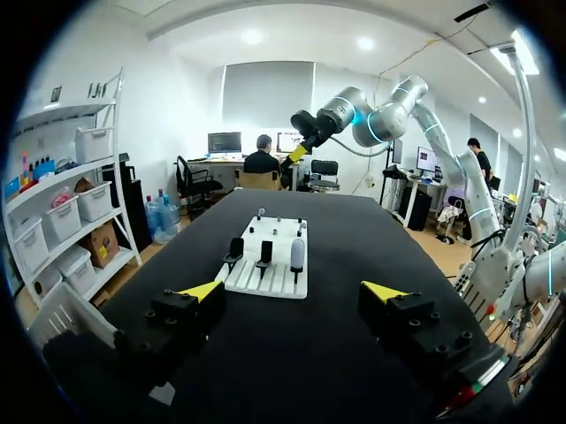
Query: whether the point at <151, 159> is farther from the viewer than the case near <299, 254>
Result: yes
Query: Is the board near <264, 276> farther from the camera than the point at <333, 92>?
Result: no
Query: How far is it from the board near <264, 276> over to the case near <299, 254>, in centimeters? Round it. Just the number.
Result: 7
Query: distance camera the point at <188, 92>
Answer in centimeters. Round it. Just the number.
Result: 209
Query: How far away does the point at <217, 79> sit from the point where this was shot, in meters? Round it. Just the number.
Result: 2.50
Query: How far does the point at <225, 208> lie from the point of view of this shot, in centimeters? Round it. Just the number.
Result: 63
